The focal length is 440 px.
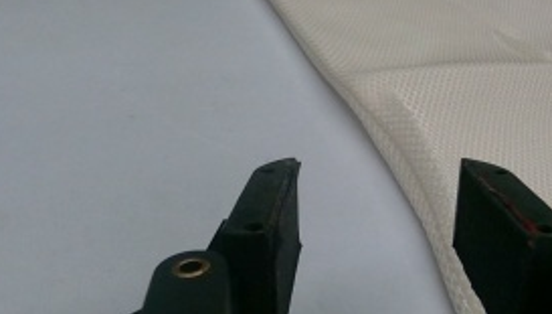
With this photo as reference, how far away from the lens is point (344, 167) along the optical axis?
0.788ft

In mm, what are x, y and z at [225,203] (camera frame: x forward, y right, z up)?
(217, -24, -23)

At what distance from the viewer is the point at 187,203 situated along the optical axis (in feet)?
0.709

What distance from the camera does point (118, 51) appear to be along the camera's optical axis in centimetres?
30.1

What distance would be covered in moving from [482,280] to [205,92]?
22.0cm

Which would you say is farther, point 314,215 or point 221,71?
point 221,71

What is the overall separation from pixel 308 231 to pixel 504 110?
0.519 feet

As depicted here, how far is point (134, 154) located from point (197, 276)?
7.09 inches

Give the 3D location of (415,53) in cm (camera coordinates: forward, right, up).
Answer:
(32.9, 10.8, 8.0)

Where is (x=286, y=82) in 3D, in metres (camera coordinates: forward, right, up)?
(0.292, 0.008, 0.049)

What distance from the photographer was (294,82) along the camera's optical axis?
0.959 ft

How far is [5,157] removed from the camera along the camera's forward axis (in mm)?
231

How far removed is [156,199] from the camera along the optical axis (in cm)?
21.7

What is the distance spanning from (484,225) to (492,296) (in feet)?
0.046

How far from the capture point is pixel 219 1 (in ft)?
1.190

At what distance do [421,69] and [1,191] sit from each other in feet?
0.763

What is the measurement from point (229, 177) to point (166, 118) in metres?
0.057

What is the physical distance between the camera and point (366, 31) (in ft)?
1.130

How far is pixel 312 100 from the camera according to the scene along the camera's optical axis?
0.280 m

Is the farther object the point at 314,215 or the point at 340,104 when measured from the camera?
the point at 340,104
